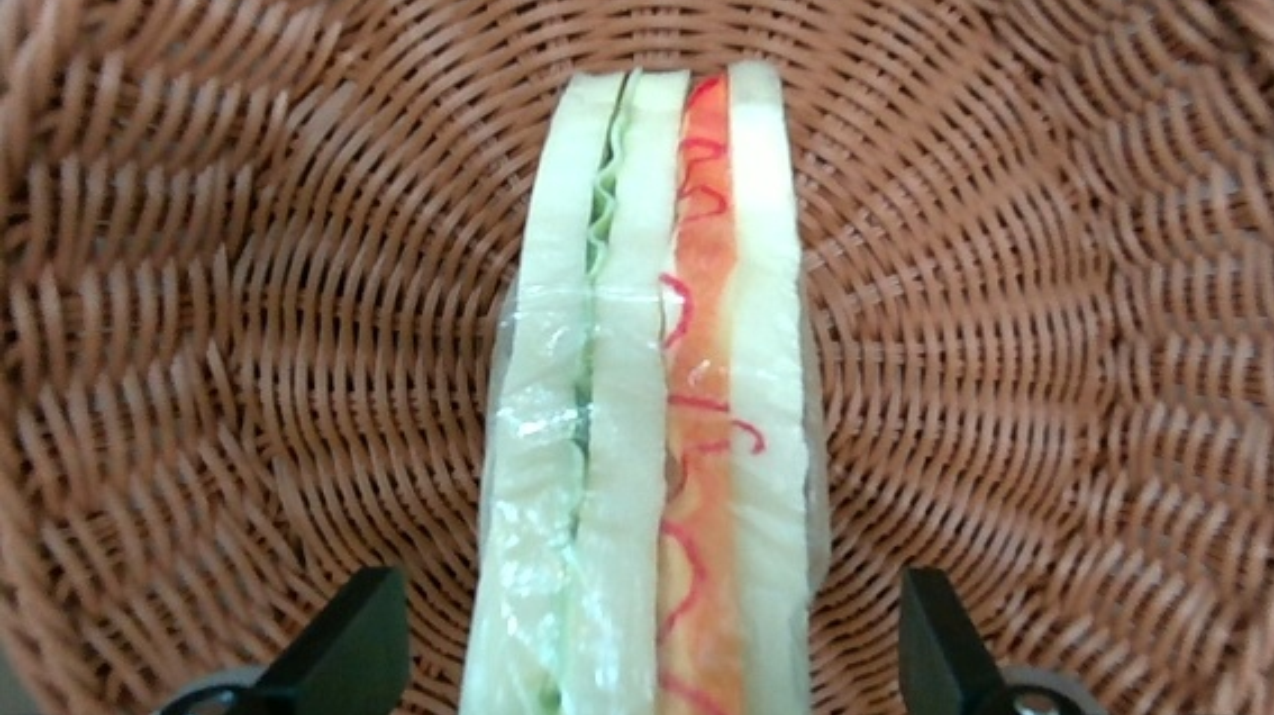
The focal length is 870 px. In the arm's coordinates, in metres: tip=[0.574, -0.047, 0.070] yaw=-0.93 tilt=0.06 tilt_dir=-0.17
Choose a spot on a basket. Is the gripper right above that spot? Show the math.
Basket: pixel (302, 19)
Going straight down, the gripper lands at: (660, 585)
Error right in the picture: about -0.079 m
Error up in the picture: about 0.112 m
Picture right, in the arm's axes = (cos(yaw), sin(yaw)) = (cos(-0.93), sin(-0.93)) = (0.598, -0.802)
Picture up, in the arm's axes = (-sin(yaw), cos(yaw)) = (0.802, 0.598)
Move = error right * picture right + error up * picture up = -0.079 * (0.598, -0.802) + 0.112 * (0.802, 0.598) = (0.043, 0.130) m
Goal = tip + move = (0.574, -0.047) + (0.043, 0.130) = (0.617, 0.083) m
Length of the move = sqrt(0.043^2 + 0.130^2) = 0.137 m
Lined up (within 0.02 m)? 0.137 >= 0.02, so no
